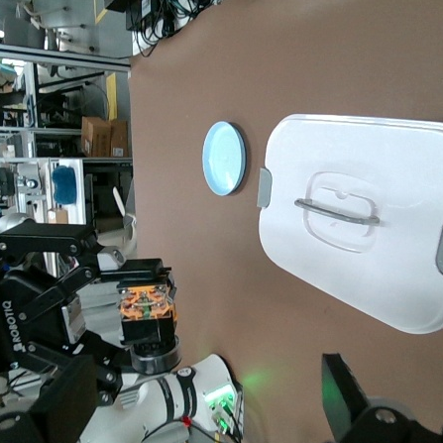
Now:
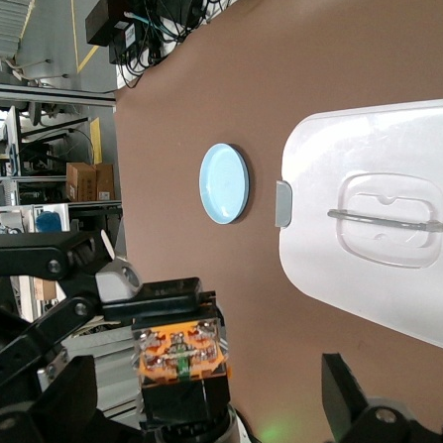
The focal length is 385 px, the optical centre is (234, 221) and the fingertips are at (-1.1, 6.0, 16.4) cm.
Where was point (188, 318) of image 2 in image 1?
[150, 283]
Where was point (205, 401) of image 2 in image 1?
[158, 332]
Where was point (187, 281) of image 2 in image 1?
[152, 261]
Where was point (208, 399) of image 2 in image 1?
[160, 331]
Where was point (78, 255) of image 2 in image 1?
[87, 241]
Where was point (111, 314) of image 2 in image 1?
[105, 278]
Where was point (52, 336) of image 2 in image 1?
[70, 288]
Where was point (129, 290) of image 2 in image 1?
[116, 264]
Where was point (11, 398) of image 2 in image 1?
[46, 321]
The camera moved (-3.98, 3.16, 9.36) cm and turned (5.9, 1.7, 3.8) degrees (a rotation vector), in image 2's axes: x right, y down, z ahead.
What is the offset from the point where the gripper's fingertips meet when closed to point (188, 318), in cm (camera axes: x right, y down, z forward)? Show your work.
In image 1: (150, 283)
Lens distortion: small
With the camera's turn undone = (150, 283) rotated by (-5.9, -1.7, -3.8) degrees = (142, 331)
Shift in x = 142 − 188 = -46 px
Pixels from centre = 142 − 234 = -92 px
Depth = (focal length × move right − pixels from centre × move ahead) ÷ shift = (385 × (-3.98) − (-92) × 9.36) ÷ (-46) = (-1532.3 − (-861.12)) ÷ (-46) = -671.18 ÷ (-46) = 14.6 cm
Right of the camera = (x − centre x) × depth ÷ focal length = (188 − 234) × 14.6 ÷ 385 = -1.7 cm
Down from the camera = (y − centre y) × depth ÷ focal length = (318 − 221) × 14.6 ÷ 385 = 3.7 cm
Offset = (right, down, depth) − fingertips = (-1.7, 3.7, 14.6) − (-1.1, 6.0, 16.4) = (-0.6, -2.3, -1.8) cm
Would the fingertips close on that exact spot? no
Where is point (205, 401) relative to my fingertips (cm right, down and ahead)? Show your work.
In image 1: (158, 332)
Lens distortion: small
With the camera's turn undone = (158, 332) rotated by (-5.9, -1.7, -3.8) degrees = (152, 383)
Shift in x = 152 − 205 = -53 px
Pixels from centre = 152 − 234 = -82 px
Depth = (focal length × move right − pixels from centre × move ahead) ÷ shift = (385 × (-3.98) − (-82) × 9.36) ÷ (-53) = (-1532.3 − (-767.52)) ÷ (-53) = -764.78 ÷ (-53) = 14.4 cm
Right of the camera = (x − centre x) × depth ÷ focal length = (205 − 234) × 14.4 ÷ 385 = -1.1 cm
Down from the camera = (y − centre y) × depth ÷ focal length = (401 − 221) × 14.4 ÷ 385 = 6.7 cm
Offset = (right, down, depth) − fingertips = (-1.1, 6.7, 14.4) − (-1.1, 6.0, 16.4) = (0.0, 0.7, -2.0) cm
Would the fingertips close on that exact spot? yes
